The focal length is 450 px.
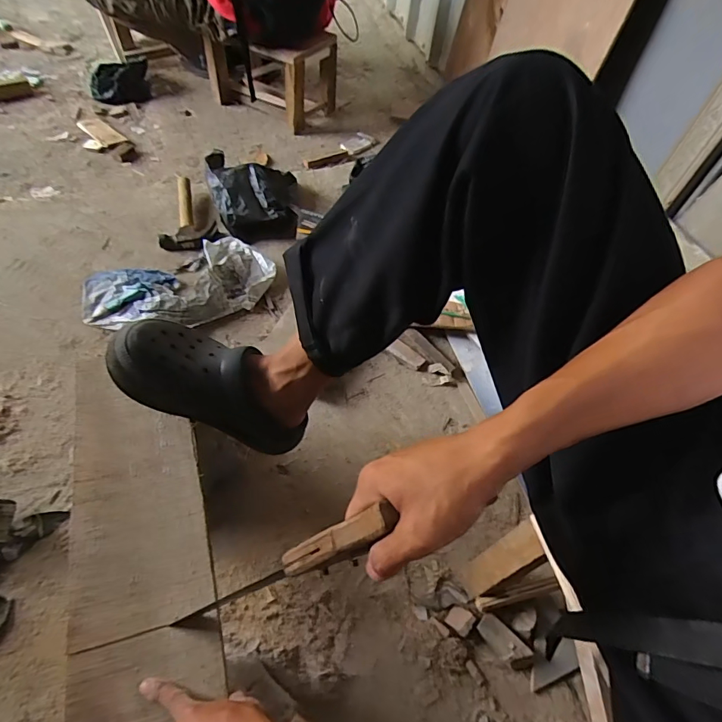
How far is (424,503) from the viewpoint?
276 mm

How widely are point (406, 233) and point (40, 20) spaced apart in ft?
6.536

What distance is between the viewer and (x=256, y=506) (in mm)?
679

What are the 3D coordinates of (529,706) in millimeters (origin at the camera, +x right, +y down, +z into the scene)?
(214, 437, 564)

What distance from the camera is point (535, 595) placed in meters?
0.617

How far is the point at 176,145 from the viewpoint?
122.5 centimetres

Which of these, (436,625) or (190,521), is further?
(436,625)

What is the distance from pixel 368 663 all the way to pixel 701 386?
519 mm

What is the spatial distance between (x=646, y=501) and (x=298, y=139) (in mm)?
1297

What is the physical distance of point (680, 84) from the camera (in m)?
0.864

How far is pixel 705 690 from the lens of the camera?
276mm

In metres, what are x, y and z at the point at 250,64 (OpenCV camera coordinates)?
(-0.345, -0.925, 1.393)

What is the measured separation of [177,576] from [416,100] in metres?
1.614

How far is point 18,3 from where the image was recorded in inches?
62.80

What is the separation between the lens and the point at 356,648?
59.0cm

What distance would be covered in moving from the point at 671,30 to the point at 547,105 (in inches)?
32.29

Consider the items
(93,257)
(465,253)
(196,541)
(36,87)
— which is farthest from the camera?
(36,87)

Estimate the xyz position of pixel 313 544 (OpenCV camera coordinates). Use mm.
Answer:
(-34, 133, 323)

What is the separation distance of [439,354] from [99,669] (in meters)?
0.663

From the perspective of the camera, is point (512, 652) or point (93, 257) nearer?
point (512, 652)

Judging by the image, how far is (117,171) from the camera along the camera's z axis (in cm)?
115.6

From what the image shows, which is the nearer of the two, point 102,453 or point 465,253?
point 465,253

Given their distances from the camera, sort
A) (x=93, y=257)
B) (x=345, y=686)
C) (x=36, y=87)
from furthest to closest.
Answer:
(x=36, y=87) > (x=93, y=257) > (x=345, y=686)
